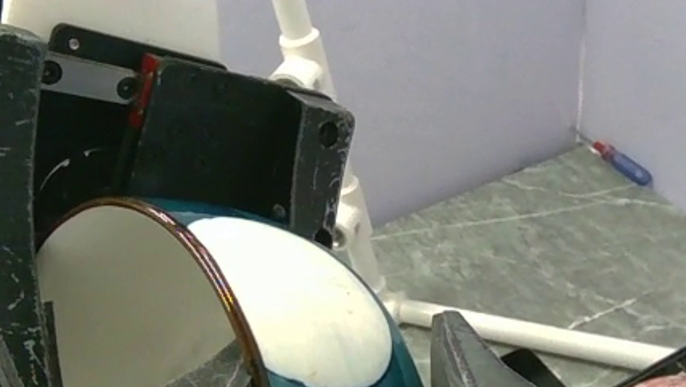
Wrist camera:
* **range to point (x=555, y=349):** 25.6 inches
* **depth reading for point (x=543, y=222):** 33.0 inches
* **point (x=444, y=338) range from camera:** 4.6 inches
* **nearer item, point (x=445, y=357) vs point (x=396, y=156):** Point (x=445, y=357)
